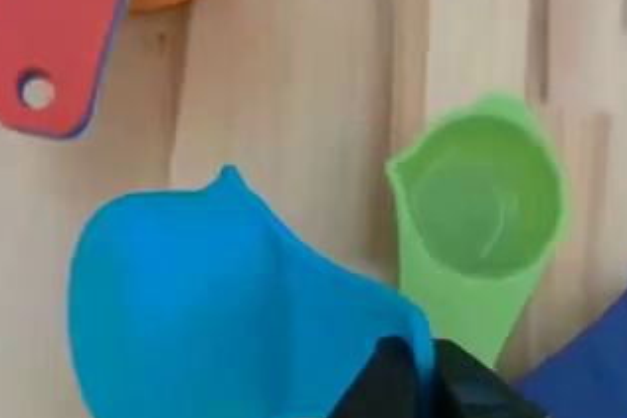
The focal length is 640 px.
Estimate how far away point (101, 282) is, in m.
0.15
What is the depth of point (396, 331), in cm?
11.3
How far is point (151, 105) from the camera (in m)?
0.23
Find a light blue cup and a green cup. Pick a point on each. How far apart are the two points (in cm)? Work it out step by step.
Light blue cup: at (228, 327), depth: about 14.8 cm
Green cup: at (473, 179), depth: about 23.4 cm
Gap in the image plane: about 8.4 cm
Depth gap = 23.4 - 14.8 = 8.6 cm
Distance = sqrt(gap in the image plane^2 + depth gap^2) = sqrt(8.4^2 + 8.6^2) = 12.0 cm
